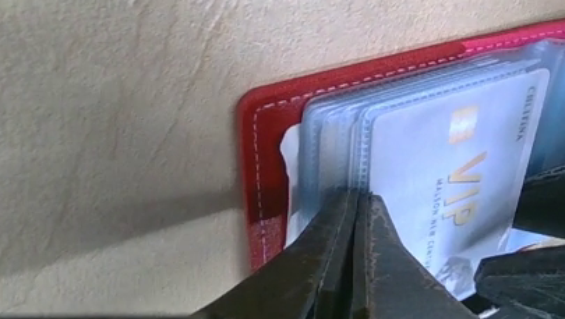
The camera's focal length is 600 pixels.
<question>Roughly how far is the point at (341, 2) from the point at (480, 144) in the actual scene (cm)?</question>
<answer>5.9 cm</answer>
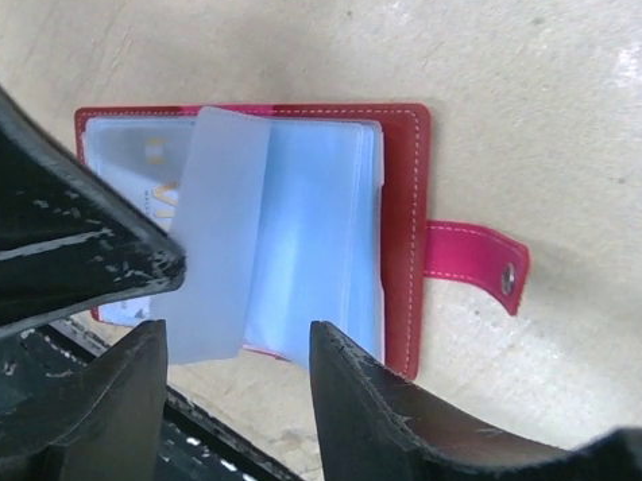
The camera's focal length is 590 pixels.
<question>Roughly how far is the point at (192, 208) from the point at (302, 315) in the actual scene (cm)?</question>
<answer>6.5 cm</answer>
